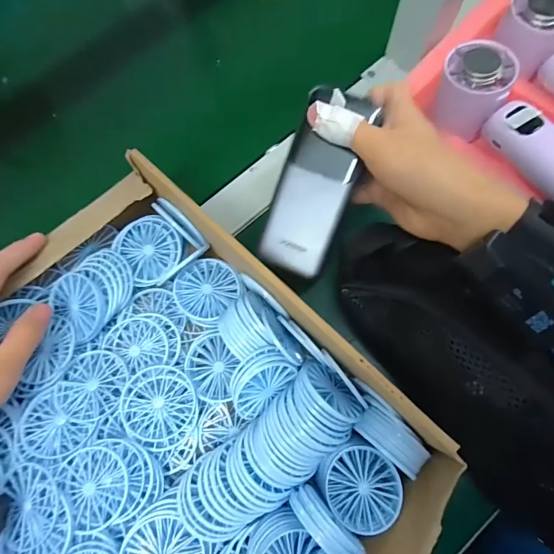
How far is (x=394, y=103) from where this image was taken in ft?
0.882

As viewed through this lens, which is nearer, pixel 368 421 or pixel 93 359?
pixel 368 421

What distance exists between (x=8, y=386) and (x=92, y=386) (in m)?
0.052

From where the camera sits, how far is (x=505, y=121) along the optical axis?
284 millimetres

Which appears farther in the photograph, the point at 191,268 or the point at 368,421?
the point at 191,268

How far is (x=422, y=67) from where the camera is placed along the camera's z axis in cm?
33.8

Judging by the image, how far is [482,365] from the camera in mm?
220

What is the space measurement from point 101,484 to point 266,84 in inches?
22.44

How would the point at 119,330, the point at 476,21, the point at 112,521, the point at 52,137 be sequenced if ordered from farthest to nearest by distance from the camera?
the point at 52,137, the point at 476,21, the point at 119,330, the point at 112,521

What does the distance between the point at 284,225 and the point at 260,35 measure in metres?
0.424

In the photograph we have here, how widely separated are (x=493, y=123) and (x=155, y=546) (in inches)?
14.85

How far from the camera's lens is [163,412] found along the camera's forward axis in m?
0.263

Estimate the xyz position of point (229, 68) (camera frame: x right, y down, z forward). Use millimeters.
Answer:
(-70, -306, 578)

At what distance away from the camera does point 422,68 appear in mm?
338

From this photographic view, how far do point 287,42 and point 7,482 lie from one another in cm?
60.3

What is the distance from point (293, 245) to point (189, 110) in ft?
1.289

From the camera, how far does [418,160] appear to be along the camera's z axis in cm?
23.9

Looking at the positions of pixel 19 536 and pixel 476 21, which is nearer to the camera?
pixel 19 536

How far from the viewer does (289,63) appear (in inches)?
22.78

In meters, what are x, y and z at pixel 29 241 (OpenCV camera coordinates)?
(-0.172, -0.023, 0.268)

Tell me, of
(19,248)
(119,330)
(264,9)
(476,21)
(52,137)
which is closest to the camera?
(19,248)

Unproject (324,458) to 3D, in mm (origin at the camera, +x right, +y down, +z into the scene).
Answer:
(32, 124, 245)

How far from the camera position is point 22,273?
0.266m
